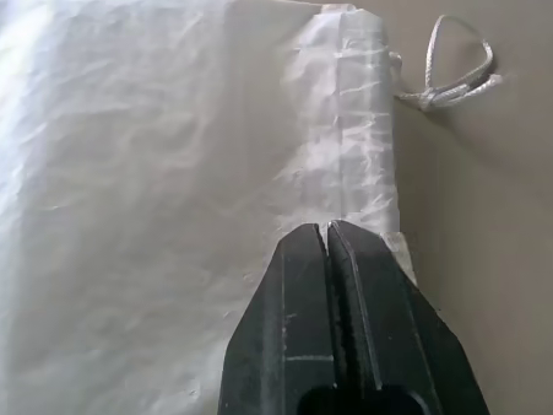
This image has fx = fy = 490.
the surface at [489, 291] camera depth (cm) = 14.6
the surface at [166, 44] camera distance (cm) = 15.6
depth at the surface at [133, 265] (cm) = 10.8
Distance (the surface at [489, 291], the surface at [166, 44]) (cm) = 12.7
